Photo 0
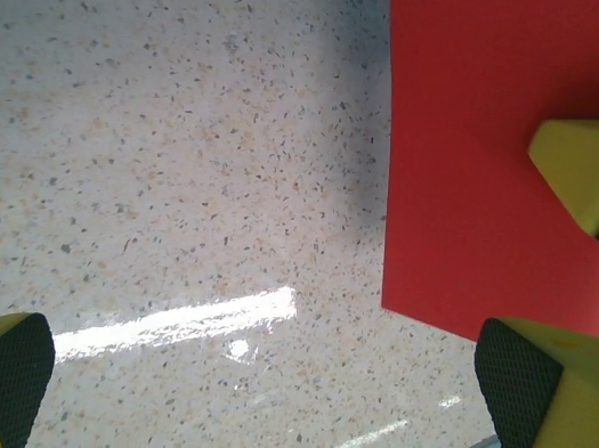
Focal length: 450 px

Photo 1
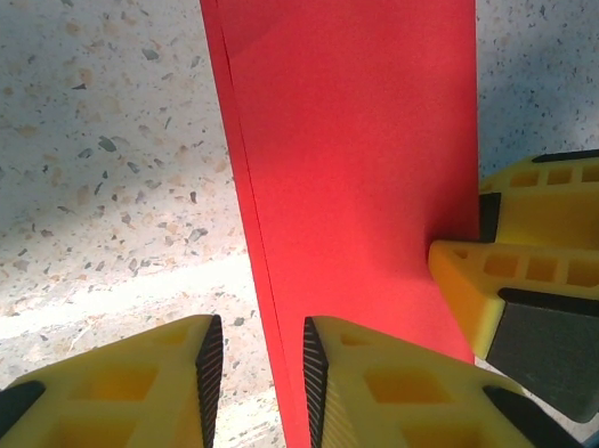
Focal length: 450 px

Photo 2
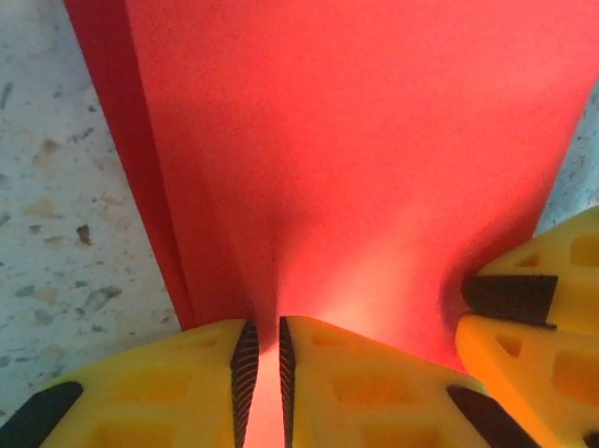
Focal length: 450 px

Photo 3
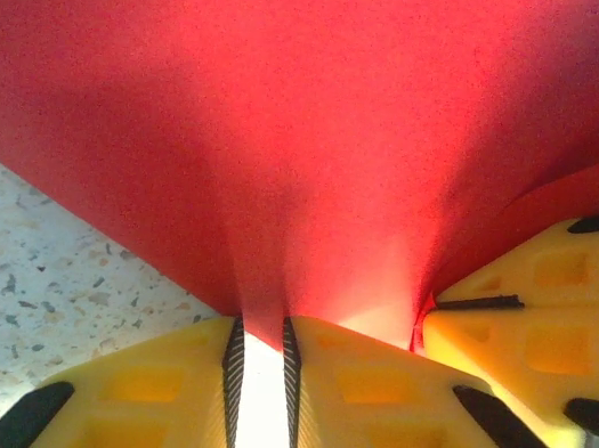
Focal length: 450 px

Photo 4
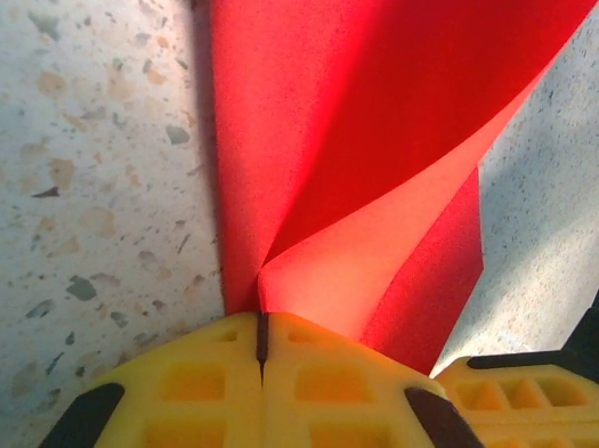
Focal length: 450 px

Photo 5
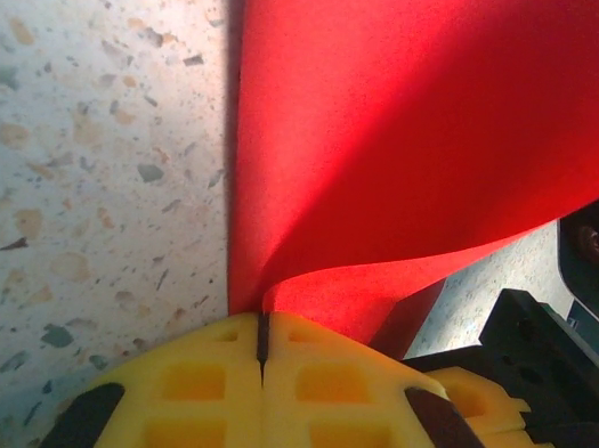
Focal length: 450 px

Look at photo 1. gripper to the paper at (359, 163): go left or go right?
Right, no doubt.
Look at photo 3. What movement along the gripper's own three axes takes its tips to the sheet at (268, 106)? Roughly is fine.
The move is 0.00 metres to the right, 0.05 metres up and 0.00 metres forward.
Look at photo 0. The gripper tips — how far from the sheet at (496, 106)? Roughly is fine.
roughly 0.13 metres
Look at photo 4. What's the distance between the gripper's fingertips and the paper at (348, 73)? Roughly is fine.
The gap is 0.06 metres.
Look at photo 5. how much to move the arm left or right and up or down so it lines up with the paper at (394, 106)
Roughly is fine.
The offset is 0.03 metres to the right and 0.04 metres up.
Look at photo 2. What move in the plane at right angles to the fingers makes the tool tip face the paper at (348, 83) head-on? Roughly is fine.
0.02 metres to the right and 0.05 metres up, then it's aligned.
